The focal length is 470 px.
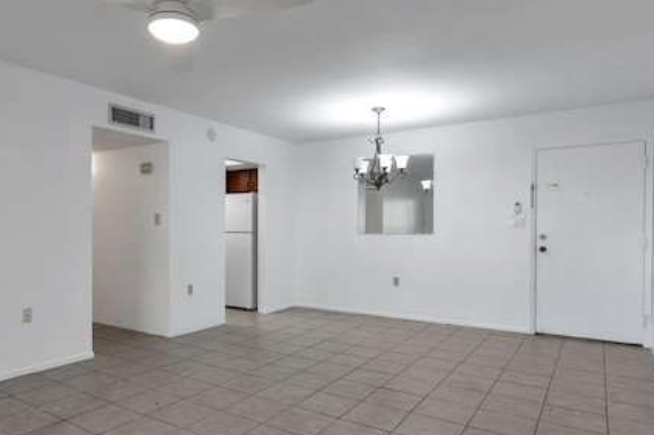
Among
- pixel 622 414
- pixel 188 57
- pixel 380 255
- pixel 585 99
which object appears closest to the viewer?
pixel 188 57

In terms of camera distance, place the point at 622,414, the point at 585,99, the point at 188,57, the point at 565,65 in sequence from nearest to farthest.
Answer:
the point at 188,57 < the point at 622,414 < the point at 565,65 < the point at 585,99

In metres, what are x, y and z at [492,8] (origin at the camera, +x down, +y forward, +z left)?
(-1.18, 2.84, -0.91)

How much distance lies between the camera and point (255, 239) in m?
6.49

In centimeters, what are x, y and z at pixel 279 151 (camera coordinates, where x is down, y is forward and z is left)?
(-92, 660, 69)

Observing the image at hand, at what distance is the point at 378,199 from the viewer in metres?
6.43

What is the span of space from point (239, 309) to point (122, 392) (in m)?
3.42

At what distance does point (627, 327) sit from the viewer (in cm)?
499

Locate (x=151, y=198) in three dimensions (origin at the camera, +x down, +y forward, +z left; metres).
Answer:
(-0.21, 4.86, 1.90)

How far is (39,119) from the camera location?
139 inches

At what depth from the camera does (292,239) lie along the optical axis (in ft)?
22.4

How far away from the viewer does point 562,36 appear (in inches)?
130

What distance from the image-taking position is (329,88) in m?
4.16

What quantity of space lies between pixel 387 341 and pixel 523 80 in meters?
2.71

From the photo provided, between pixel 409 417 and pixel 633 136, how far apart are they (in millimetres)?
3810

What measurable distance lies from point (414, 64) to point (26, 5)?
2600 millimetres

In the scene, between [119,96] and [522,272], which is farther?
[522,272]

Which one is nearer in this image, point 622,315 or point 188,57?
point 188,57

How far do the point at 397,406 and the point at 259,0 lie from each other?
2.56m

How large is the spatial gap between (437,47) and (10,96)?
124 inches

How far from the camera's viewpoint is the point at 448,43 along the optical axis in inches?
130

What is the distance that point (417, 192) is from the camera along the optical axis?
6.13m

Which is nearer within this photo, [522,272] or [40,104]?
[40,104]
